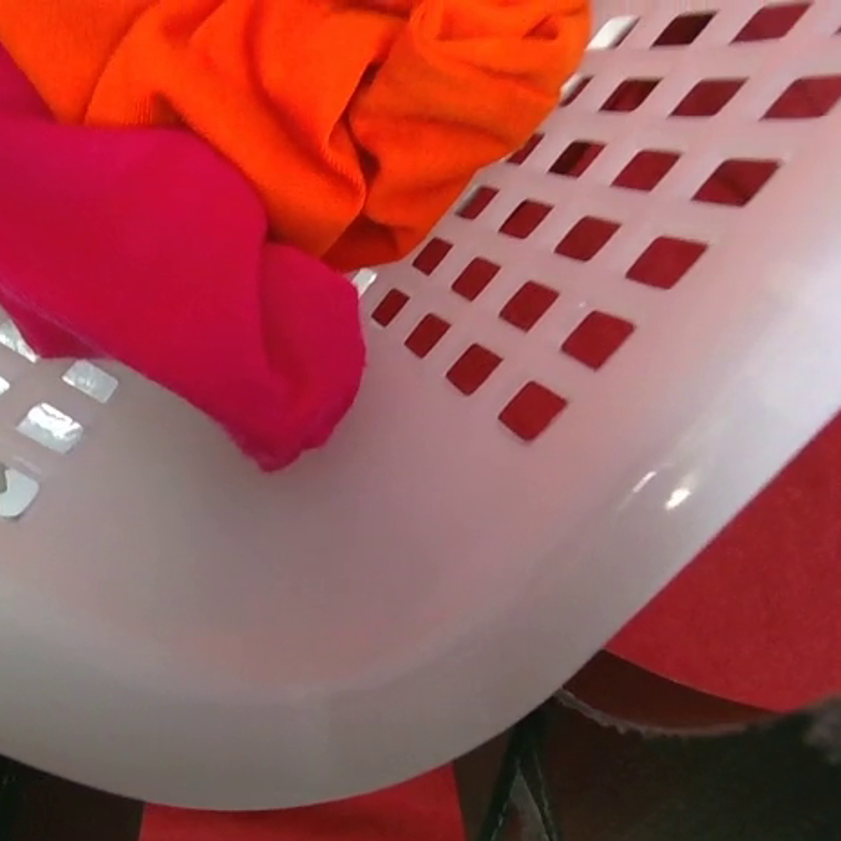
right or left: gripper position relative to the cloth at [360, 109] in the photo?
left
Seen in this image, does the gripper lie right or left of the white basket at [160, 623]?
right
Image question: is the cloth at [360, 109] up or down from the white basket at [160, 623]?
up
